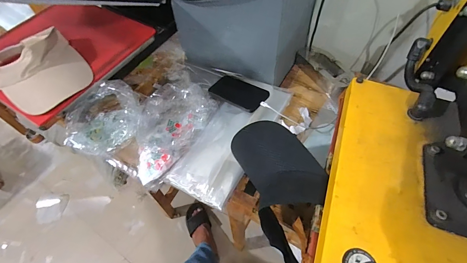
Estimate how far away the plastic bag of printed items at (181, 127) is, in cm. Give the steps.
Edge pixels: (210, 95), (137, 176)
Actual size ~ 26.4 cm
Size in pixels = sqrt((210 - 137)**2 + (176 - 95)**2) = 109 px
Focal length ~ 270 px
Depth = focal length * actual size / size in pixels = 270 * 26.4 / 109 = 65.4 cm
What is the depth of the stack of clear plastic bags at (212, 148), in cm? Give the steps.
Edge pixels: (264, 83), (193, 197)
Actual size ~ 32.3 cm
Size in pixels = sqrt((264 - 193)**2 + (197 - 83)**2) = 134 px
Depth = focal length * actual size / size in pixels = 270 * 32.3 / 134 = 65.1 cm
